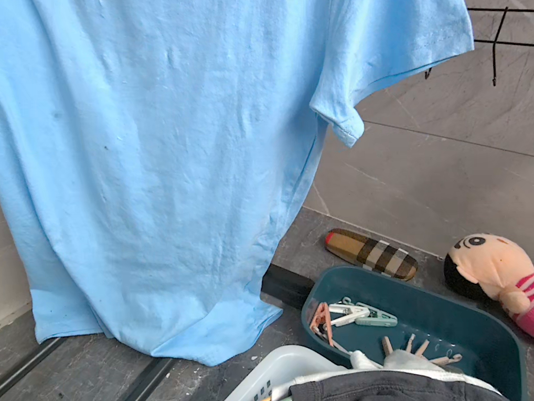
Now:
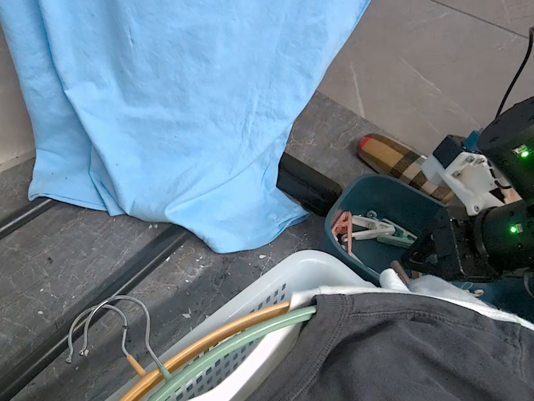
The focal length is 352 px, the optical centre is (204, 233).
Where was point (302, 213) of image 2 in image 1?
[276, 312]
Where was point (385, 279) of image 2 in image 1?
[354, 361]
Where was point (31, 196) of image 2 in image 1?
[40, 338]
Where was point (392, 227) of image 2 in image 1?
[366, 310]
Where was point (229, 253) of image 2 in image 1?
[221, 362]
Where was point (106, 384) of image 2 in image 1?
out of view
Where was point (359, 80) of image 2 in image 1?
[316, 185]
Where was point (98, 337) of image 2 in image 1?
out of view
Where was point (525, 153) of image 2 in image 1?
moved
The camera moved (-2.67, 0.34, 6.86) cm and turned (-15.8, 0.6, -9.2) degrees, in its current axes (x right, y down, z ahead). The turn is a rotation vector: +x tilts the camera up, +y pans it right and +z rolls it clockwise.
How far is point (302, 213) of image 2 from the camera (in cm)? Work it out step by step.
In image 1: (276, 312)
Lens distortion: small, but non-square pixels can throw off triangulation
Depth by eye: about 49.4 cm
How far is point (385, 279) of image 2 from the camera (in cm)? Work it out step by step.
In image 1: (354, 361)
Lens distortion: small, but non-square pixels can throw off triangulation
Depth by eye: about 31.6 cm
